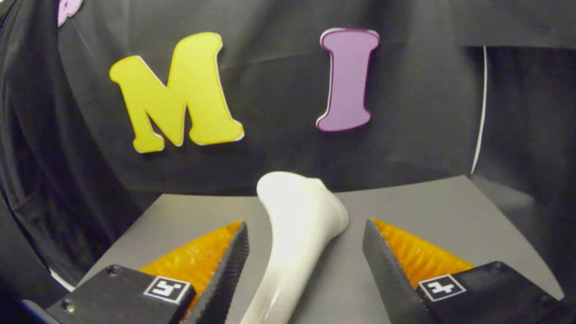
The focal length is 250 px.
Operator: Is the spot at (252,225) less than 10cm out from the lens?
[a] Yes
[b] No
Robot: b
Operator: Give me the range from the camera to the spot at (463,248).
[a] 30.5cm
[b] 10.1cm
[c] 17.5cm
[d] 53.0cm
Robot: c
Operator: Is the spot at (214,175) at less than 30cm from the camera?
[a] Yes
[b] No
Robot: b
Operator: Give the depth of the spot at (286,125) relative to the camera.
[a] 15.1cm
[b] 64.3cm
[c] 31.1cm
Robot: b
Operator: What's the distance to the spot at (166,3) from the camera position?
[a] 174.7cm
[b] 47.1cm
[c] 90.7cm
Robot: b
Operator: Tell me the distance between the spot at (185,138) and the spot at (166,3).
[a] 44.2cm
[b] 10.8cm
[c] 21.8cm
[d] 89.3cm
Robot: a
Operator: Find the distance between the spot at (185,138) and the camera.
[a] 41.3cm
[b] 101.2cm
[c] 26.4cm
[d] 64.6cm
Robot: d
Operator: Would the spot at (429,121) be more than 30cm from the camera in this shot?
[a] No
[b] Yes
Robot: b
